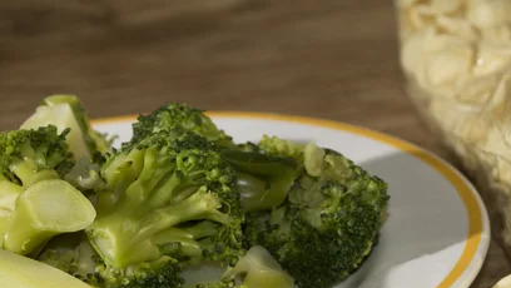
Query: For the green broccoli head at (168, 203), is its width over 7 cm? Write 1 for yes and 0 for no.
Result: 0
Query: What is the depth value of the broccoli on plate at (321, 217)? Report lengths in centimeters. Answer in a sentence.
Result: The depth of the broccoli on plate at (321, 217) is 45.3 cm.
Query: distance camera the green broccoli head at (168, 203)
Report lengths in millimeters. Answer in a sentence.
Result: Measured from the camera, the green broccoli head at (168, 203) is 426 mm away.
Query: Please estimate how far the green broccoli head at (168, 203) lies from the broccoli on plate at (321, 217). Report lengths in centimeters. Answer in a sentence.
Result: The broccoli on plate at (321, 217) lies at a distance from the green broccoli head at (168, 203) of about 5.0 cm.
